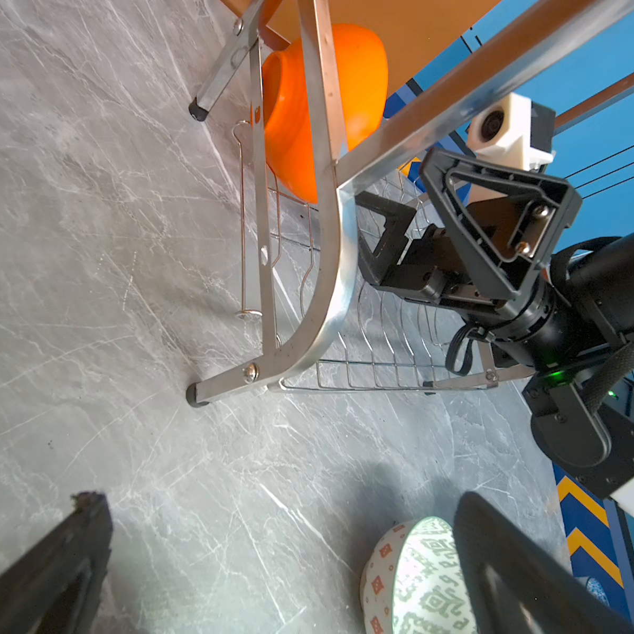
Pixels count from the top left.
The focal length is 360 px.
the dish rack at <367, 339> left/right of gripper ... right
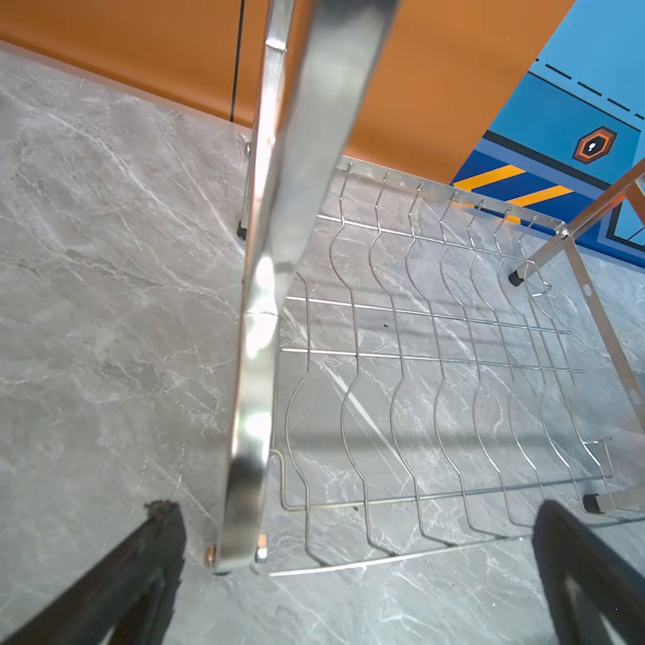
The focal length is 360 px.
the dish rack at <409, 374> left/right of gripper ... right
